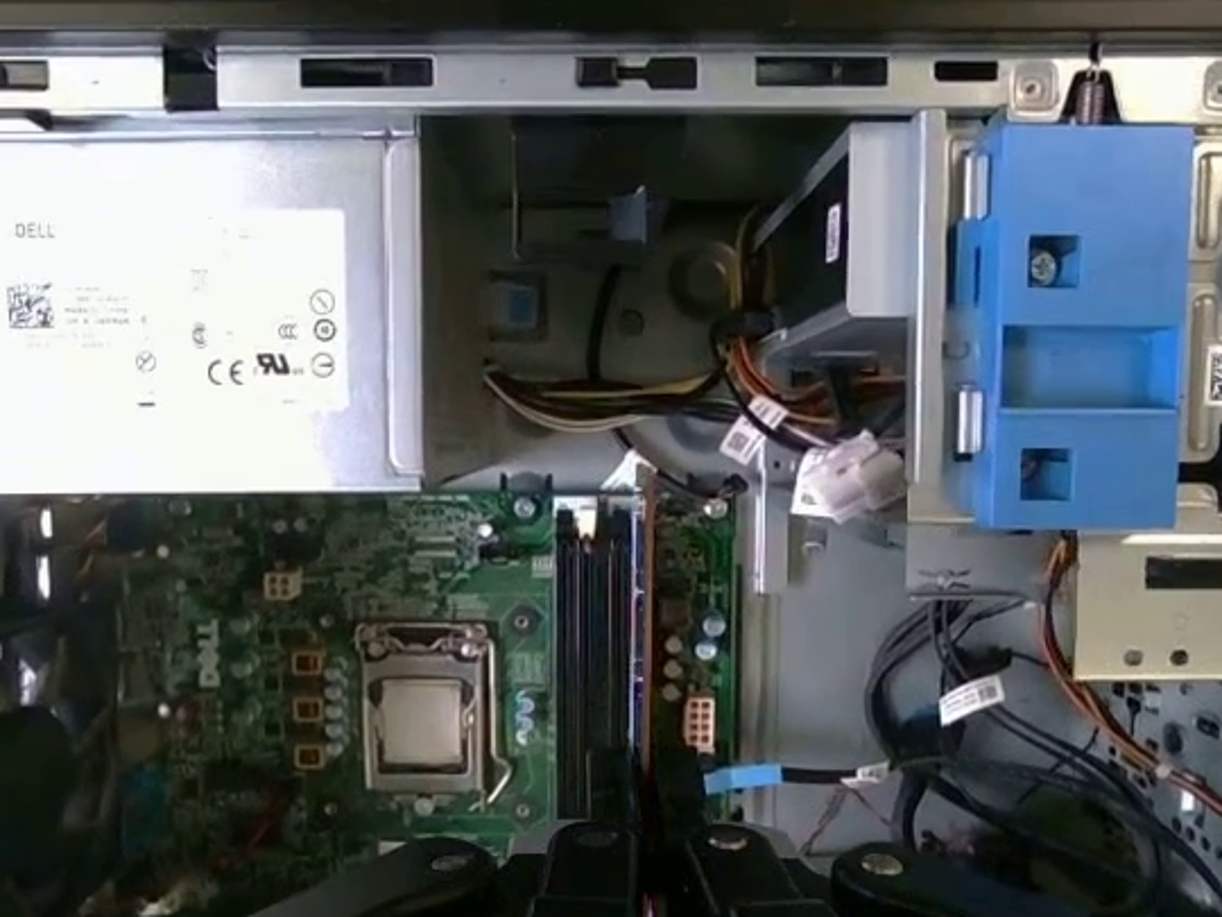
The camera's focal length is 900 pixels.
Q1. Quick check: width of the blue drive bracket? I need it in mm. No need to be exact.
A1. 44 millimeters wide.

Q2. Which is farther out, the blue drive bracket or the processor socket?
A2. Probably the processor socket.

